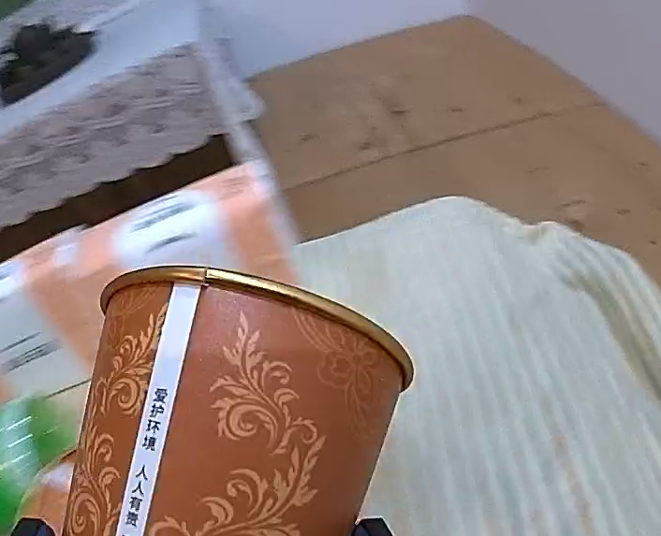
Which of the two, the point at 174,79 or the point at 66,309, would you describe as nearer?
the point at 66,309

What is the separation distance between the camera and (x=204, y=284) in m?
0.100

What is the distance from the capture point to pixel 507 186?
913 millimetres

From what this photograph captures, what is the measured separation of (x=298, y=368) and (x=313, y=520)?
2.7 centimetres

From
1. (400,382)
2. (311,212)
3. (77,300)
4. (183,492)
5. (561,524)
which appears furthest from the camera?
(311,212)

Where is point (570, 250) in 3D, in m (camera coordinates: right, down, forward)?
(0.155, -0.017, 0.351)

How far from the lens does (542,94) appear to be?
1130 millimetres

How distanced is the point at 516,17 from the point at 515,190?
0.686m

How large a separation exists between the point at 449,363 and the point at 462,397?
2.2 centimetres

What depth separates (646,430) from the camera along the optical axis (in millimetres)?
238

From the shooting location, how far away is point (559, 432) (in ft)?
0.786

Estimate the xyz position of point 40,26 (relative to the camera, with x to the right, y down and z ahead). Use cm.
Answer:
(-57.8, -55.1, 105.7)

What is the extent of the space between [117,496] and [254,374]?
3.2cm

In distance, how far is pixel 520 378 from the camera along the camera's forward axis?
0.874 feet

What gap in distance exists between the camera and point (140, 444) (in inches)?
3.56

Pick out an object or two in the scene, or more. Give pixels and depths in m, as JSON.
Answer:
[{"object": "orange paper cup", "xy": [225, 507], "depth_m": 0.086}]

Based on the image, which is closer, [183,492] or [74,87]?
[183,492]

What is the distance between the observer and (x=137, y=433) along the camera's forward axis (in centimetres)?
9.2
